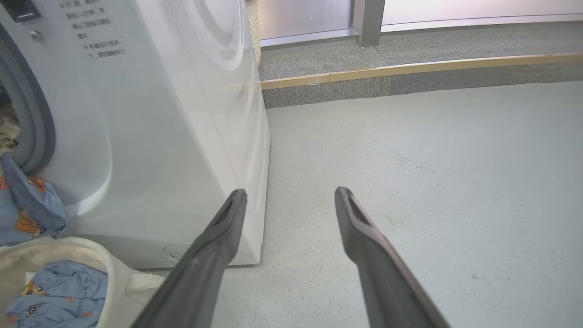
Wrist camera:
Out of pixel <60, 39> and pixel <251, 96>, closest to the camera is pixel <60, 39>.
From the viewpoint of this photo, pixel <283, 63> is 94.3 centimetres away.
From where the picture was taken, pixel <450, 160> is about 66.3 centimetres away.
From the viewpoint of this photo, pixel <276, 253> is 49.9 centimetres away.
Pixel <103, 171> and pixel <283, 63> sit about 82.0 centimetres from each other.
